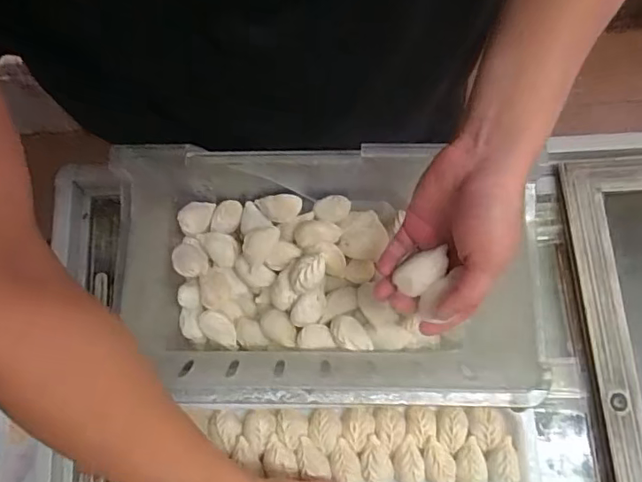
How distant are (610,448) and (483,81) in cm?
41.7

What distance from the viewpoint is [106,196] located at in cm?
67.7

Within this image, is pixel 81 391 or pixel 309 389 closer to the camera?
pixel 81 391

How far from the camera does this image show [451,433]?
52.0 centimetres

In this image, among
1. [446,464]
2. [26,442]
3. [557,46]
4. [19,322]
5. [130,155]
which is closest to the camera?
[19,322]

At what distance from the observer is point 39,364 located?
11.87 inches

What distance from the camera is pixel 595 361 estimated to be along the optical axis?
1.950ft

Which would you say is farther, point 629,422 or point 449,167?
point 629,422

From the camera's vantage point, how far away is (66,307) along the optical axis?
330 millimetres

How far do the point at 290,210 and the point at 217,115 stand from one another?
0.145 metres

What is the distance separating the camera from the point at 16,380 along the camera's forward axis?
0.299 m

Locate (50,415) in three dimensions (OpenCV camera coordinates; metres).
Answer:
(-0.158, 0.102, 0.314)

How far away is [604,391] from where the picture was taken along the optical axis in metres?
0.583

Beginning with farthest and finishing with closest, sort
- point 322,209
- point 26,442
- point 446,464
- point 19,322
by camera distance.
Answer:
point 26,442, point 322,209, point 446,464, point 19,322

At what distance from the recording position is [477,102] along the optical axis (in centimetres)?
40.6

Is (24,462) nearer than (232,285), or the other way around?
(232,285)

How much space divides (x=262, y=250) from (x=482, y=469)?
298 mm

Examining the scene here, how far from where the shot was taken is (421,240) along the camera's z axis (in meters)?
0.451

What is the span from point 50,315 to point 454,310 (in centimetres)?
27.0

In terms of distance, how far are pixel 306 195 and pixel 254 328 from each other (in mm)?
152

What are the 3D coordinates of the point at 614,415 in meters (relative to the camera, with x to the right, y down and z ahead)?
(0.312, 0.185, 0.573)

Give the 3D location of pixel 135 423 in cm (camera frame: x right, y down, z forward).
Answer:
(-11.7, 11.4, 33.7)

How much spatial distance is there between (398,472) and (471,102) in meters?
0.343
